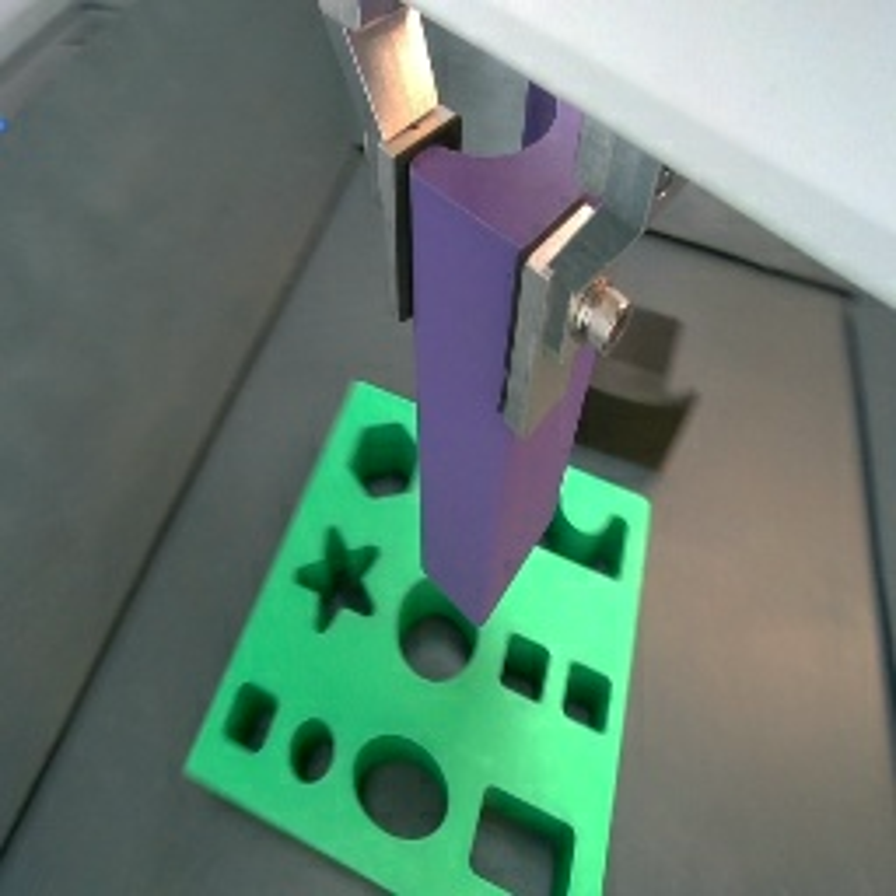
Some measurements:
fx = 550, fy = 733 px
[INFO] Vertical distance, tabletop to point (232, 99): 99 mm
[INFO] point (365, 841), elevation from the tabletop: 49 mm
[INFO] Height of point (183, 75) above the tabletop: 127 mm
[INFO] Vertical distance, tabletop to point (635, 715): 0 mm
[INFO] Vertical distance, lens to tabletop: 381 mm
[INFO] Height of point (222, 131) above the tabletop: 92 mm
